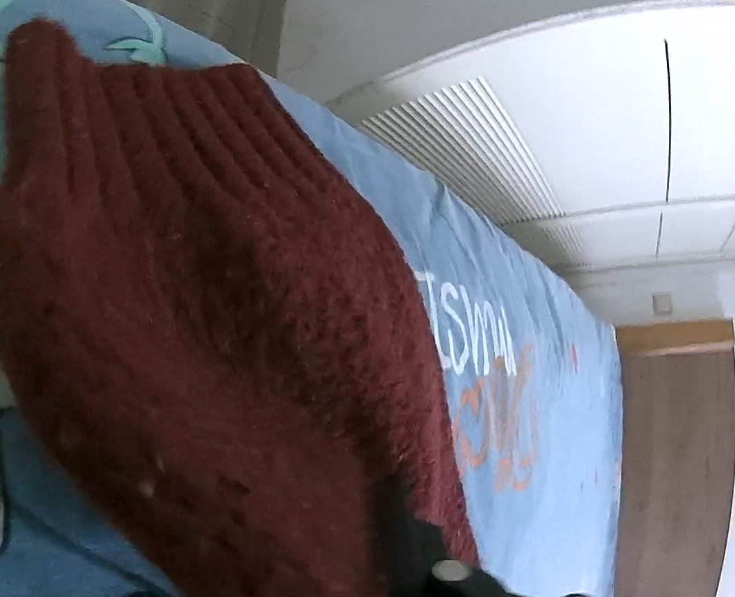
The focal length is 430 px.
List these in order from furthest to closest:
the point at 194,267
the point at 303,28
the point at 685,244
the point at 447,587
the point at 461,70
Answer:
the point at 685,244 → the point at 303,28 → the point at 461,70 → the point at 194,267 → the point at 447,587

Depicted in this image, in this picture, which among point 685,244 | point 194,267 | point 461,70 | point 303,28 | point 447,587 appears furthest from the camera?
point 685,244

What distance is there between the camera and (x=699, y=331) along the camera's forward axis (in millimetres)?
1226

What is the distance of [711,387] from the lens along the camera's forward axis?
3.809 ft

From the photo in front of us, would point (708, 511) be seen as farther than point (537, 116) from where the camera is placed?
Yes

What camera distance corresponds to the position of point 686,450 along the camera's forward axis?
117.1cm

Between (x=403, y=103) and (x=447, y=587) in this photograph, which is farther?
(x=403, y=103)

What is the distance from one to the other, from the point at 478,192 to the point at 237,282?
1083mm

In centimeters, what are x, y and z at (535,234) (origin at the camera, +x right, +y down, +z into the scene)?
(52.9, -21.8, 127.8)

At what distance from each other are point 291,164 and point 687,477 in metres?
1.696

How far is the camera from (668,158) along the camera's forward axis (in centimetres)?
88.7

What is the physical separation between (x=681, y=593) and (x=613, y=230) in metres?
1.395

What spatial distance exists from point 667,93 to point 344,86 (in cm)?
70.6

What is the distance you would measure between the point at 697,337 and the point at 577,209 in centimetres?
70.6

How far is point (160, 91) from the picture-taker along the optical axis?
12.5cm

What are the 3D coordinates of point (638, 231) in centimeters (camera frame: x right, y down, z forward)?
(88.6, -25.8, 120.0)

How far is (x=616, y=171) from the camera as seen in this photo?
3.203 feet

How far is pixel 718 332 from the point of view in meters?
1.177

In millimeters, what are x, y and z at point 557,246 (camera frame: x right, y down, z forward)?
(636, -193, 1338)

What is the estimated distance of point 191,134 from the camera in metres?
0.129

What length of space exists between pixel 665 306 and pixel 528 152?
0.899 meters

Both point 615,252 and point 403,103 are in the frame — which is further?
point 615,252

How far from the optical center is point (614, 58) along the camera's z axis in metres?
0.648
